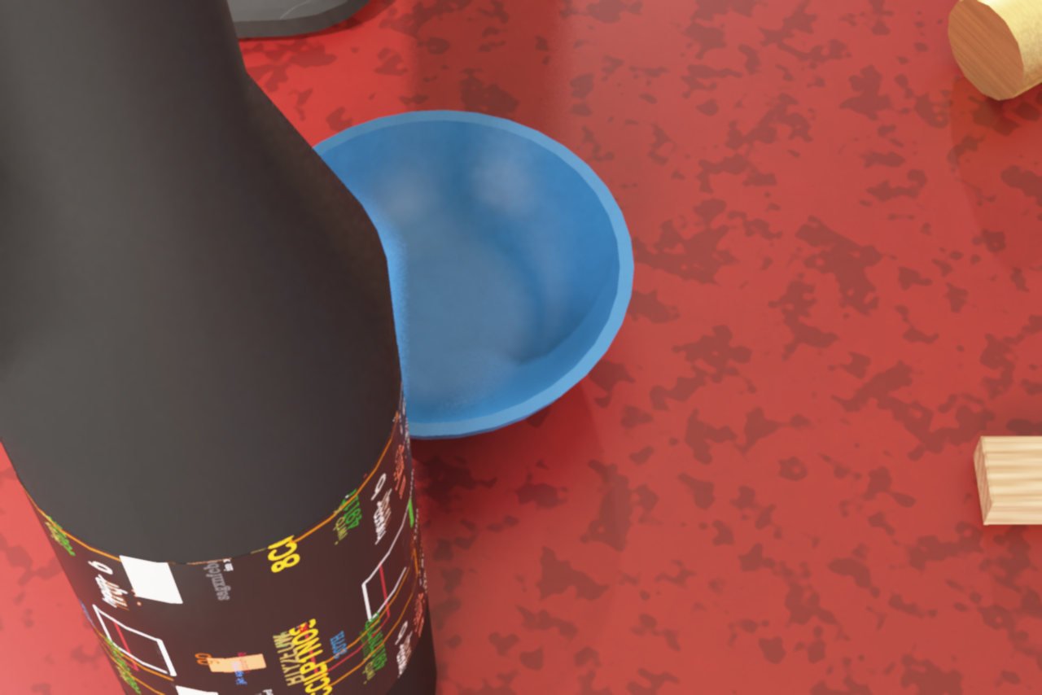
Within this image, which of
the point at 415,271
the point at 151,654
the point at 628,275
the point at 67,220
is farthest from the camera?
the point at 415,271

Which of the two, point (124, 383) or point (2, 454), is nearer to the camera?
point (124, 383)

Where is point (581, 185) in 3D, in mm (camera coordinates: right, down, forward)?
(14, -36, 411)

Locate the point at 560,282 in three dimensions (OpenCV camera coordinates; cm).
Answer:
(0.9, -1.5, 41.6)

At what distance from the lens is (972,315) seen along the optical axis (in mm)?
420

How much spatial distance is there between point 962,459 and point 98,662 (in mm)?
189

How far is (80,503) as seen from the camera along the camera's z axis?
25.1 cm

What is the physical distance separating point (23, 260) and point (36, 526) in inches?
7.12

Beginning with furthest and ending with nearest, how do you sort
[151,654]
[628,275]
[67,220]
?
[628,275] > [151,654] > [67,220]

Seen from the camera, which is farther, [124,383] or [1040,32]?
[1040,32]

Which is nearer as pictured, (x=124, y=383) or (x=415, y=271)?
(x=124, y=383)

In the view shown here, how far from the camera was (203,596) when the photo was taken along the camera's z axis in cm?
27.0

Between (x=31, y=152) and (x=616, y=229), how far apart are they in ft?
0.685

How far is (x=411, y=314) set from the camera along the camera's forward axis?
1.368ft

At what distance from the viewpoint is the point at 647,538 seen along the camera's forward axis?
39.0 cm

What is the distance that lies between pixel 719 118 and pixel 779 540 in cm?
11.6

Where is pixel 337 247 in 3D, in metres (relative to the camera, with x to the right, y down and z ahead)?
(-0.024, -0.013, 0.243)

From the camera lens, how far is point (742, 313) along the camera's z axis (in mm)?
421

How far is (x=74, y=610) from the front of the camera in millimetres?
382

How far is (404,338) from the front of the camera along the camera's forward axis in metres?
0.414

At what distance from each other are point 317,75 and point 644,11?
0.085 metres

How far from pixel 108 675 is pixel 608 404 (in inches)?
4.79

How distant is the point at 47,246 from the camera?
0.220 meters
